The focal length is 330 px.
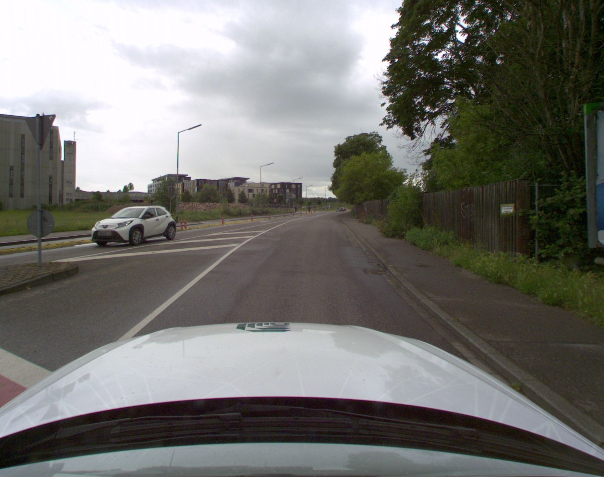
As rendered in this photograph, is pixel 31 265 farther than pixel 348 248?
No

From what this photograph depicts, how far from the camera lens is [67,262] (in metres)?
6.67

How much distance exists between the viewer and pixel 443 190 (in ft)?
46.0

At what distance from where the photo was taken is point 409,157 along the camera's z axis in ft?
95.4

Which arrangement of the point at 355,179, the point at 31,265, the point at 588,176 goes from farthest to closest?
1. the point at 355,179
2. the point at 588,176
3. the point at 31,265

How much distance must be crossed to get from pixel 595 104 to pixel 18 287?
10794 mm

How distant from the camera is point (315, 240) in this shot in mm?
14734

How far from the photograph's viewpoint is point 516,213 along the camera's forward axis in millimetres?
7497

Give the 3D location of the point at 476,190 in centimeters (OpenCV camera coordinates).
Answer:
(478, -136, 974)

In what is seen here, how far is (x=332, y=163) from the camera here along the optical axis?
62817 millimetres

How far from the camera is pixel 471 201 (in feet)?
33.4

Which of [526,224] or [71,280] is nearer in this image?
[71,280]

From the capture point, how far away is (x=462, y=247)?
30.3 feet

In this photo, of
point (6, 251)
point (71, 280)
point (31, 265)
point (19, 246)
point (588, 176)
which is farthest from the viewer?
point (19, 246)

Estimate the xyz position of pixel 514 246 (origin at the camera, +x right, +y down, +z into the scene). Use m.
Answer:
(4.59, 0.12, 7.93)

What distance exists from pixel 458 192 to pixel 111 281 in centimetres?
1028

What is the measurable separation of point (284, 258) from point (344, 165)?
134 feet

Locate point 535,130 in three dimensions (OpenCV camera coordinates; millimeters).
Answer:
(5368, -2533, 8163)

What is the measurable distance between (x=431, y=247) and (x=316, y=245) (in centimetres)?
405

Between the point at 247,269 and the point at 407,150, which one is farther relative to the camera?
the point at 407,150

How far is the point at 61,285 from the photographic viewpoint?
5408mm

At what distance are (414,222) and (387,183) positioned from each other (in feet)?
95.5

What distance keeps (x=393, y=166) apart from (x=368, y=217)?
1904 centimetres
